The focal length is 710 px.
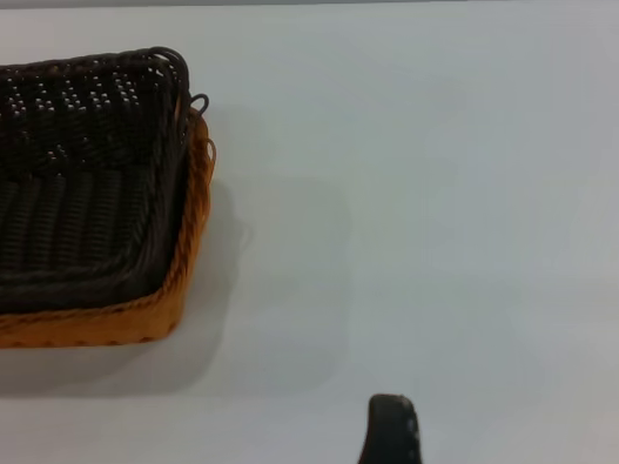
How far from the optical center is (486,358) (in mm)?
497

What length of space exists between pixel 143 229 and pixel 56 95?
0.178 metres

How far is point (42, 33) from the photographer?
2.368ft

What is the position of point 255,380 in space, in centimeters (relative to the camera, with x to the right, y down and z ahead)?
(-3.8, 10.4, 50.1)

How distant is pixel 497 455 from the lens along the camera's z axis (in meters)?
0.460

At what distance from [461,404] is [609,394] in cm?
9.8

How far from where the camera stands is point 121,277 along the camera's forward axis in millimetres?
409

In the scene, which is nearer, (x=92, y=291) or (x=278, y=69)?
(x=92, y=291)

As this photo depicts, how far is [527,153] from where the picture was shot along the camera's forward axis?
598 millimetres

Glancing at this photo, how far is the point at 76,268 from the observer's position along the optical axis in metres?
0.417

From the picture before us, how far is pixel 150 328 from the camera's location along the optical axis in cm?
48.2

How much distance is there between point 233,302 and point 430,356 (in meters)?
0.151

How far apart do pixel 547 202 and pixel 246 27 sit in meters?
0.338

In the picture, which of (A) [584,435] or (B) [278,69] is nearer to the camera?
(A) [584,435]

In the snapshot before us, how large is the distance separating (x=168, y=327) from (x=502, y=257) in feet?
0.830

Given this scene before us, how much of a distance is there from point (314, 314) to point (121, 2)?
1.449 ft

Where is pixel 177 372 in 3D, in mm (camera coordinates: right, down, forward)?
(-94, 101, 508)

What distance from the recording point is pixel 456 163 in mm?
597

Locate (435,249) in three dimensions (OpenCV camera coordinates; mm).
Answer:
(97, 14, 551)

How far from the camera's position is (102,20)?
729 mm

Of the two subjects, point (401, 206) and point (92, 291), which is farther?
point (401, 206)
